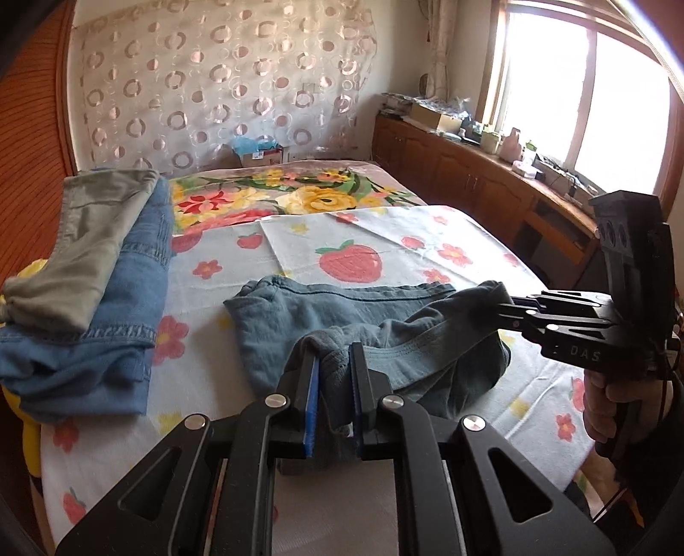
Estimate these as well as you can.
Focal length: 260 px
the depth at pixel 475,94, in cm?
134.7 cm
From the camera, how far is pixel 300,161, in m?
1.324 m
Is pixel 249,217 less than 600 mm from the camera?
no
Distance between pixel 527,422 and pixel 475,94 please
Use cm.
211.6 cm
